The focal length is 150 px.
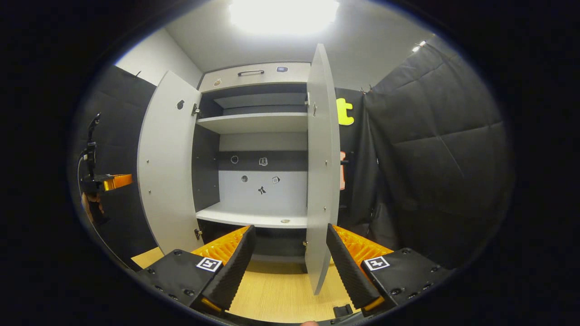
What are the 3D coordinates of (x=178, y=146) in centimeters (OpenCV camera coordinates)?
(-37.6, -7.5, 37.3)

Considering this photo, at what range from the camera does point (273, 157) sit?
685mm

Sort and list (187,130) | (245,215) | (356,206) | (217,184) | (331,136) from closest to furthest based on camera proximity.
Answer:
(331,136), (187,130), (245,215), (217,184), (356,206)

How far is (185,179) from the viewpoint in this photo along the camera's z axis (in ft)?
1.357

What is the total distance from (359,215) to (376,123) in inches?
29.02

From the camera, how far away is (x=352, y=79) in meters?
1.011

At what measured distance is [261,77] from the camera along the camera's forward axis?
44.1cm

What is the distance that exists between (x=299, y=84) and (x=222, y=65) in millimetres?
361

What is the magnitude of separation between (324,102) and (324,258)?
29.5cm

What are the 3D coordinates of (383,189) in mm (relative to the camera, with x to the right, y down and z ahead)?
(604, 169, 813)

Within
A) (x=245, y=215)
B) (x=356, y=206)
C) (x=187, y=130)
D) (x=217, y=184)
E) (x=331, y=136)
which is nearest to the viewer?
(x=331, y=136)

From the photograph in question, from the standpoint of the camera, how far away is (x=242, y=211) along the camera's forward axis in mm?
569

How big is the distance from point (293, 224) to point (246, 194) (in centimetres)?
34.5

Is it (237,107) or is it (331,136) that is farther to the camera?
(237,107)

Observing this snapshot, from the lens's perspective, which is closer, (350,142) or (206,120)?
(206,120)

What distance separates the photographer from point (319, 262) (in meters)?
0.210

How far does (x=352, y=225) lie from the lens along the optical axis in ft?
2.989

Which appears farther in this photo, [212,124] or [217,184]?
[217,184]

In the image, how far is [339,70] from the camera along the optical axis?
40.69 inches

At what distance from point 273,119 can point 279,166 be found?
0.274 m

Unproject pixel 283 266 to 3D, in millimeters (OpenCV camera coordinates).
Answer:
(-32, 479, 478)

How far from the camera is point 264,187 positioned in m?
0.682

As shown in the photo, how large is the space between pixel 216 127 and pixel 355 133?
2.902ft
